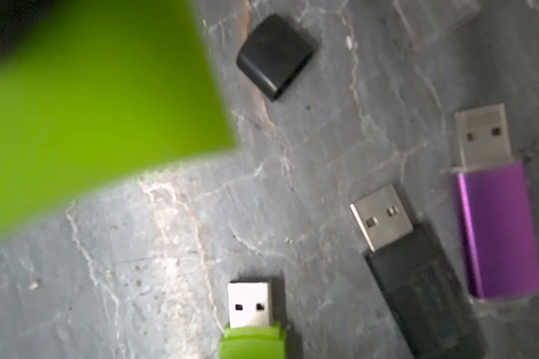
Input: If a cloth is pulled across the picture starting from the left edge, which gets covered first: the black cap @ (276, 55) or the black drive @ (418, 284)?
Output: the black cap
Input: Suppose a toss meant for the black drive @ (418, 284) hit the black cap @ (276, 55) instead. Did it go wide to the right or left of the target, as seen by the camera?
Output: left
Input: If rows were numbered upward starting from the bottom edge, which of the black cap @ (276, 55) or the black drive @ (418, 284) would be in a lower-numbered row?
Output: the black drive
Input: If this image were a map with north pointing down, which of the black drive @ (418, 284) or the black cap @ (276, 55) would lie further north?
Output: the black drive
